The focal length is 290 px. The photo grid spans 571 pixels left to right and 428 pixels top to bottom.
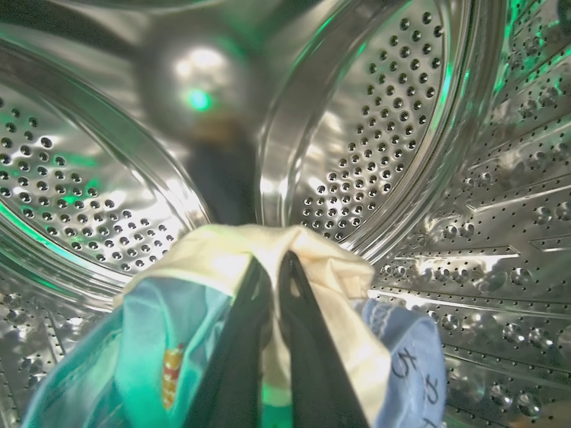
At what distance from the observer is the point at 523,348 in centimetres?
19.5

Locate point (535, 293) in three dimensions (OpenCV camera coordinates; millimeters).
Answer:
(176, 57, 204)

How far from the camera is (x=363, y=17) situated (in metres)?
0.25

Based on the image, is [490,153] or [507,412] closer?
[507,412]

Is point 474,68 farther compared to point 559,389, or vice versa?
point 474,68

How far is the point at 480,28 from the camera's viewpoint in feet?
0.81

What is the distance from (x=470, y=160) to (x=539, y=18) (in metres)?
0.12

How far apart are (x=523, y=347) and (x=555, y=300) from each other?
3.8 cm

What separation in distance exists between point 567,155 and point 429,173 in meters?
0.12

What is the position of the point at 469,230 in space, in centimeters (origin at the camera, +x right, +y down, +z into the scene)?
(16.8, 1.5, 26.7)

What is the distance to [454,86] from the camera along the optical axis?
27.4cm

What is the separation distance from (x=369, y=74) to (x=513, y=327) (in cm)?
24.2

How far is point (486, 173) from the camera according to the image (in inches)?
10.34

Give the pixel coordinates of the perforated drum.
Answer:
(52, 154)

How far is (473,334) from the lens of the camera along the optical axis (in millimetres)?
229

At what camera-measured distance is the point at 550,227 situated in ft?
0.68

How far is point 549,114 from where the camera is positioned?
214 millimetres
